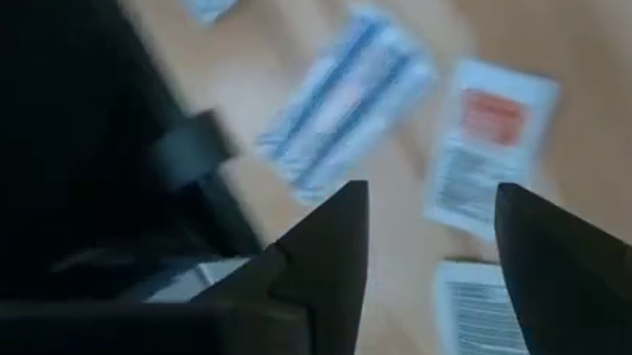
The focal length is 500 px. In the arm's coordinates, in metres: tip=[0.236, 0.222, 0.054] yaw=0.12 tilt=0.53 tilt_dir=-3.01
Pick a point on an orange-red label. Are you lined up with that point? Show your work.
Orange-red label: at (495, 115)
Spot straight below the gripper: (512, 119)
Gap right in the picture ≈ -0.006 m
Gap up in the picture ≈ 0.001 m
Picture right, in the arm's axes = (cos(yaw), sin(yaw)) = (cos(0.12), sin(0.12)) = (0.993, 0.120)
Picture up, in the arm's axes = (-sin(yaw), cos(yaw)) = (-0.120, 0.993)
Move = gap right × picture right + gap up × picture up = -0.006 × (0.993, 0.120) + 0.001 × (-0.120, 0.993) = (-0.006, 0.000) m
New position = tip + move = (0.236, 0.222) + (-0.006, 0.000) = (0.230, 0.222) m
Distance to move = √((-0.006)² + 0.000²) = 0.006 m
Lined up (within 0.02 m)? 0.006 < 0.02, so yes
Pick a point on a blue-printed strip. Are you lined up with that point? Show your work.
Blue-printed strip: at (401, 63)
Spot straight below the gripper: (512, 119)
Gap right in the picture ≈ -0.040 m
Gap up in the picture ≈ 0.013 m
Picture right, in the arm's axes = (cos(yaw), sin(yaw)) = (cos(0.12), sin(0.12)) = (0.993, 0.120)
Picture up, in the arm's axes = (-sin(yaw), cos(yaw)) = (-0.120, 0.993)
Move = gap right × picture right + gap up × picture up = -0.040 × (0.993, 0.120) + 0.013 × (-0.120, 0.993) = (-0.041, 0.008) m
New position = tip + move = (0.236, 0.222) + (-0.041, 0.008) = (0.195, 0.230) m
Distance to move = √((-0.041)² + 0.008²) = 0.042 m
Lined up (within 0.02 m)? 0.042 ≥ 0.02, so no
